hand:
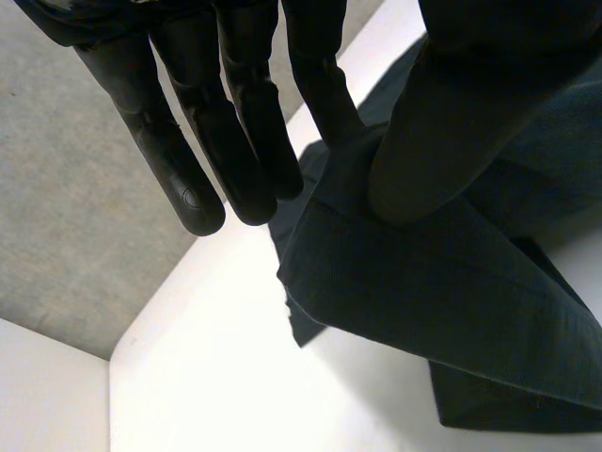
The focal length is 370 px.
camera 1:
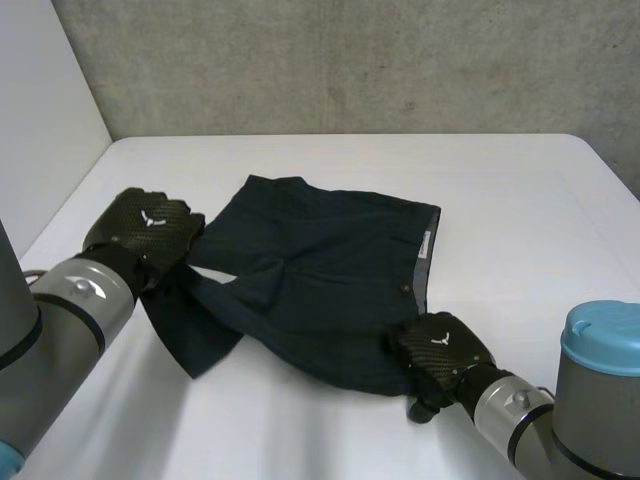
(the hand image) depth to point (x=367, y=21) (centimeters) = 80
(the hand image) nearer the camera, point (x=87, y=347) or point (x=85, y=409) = point (x=85, y=409)
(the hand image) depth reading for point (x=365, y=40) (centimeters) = 75
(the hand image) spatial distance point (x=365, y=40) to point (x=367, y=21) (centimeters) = 8
